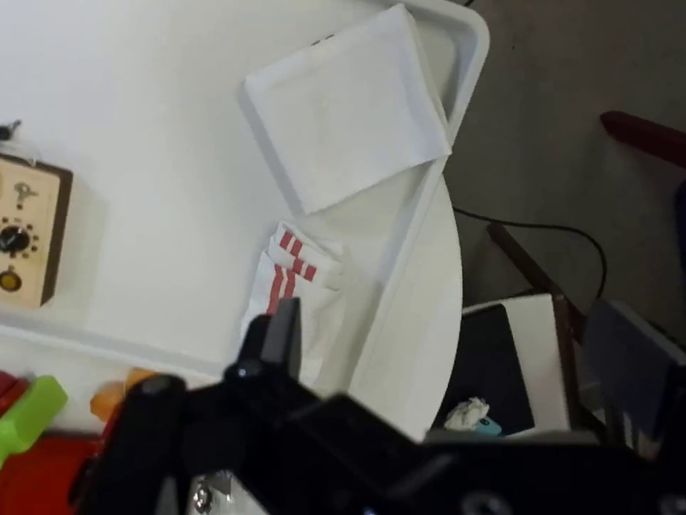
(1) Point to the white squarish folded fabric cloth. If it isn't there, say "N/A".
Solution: x=349, y=115
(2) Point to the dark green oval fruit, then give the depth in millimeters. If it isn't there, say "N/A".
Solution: N/A
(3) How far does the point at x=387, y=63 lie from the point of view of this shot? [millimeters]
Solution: approximately 501 millimeters
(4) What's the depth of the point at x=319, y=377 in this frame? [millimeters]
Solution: approximately 622 millimeters
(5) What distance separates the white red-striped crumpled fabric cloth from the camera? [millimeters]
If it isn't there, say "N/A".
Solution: approximately 559 millimeters
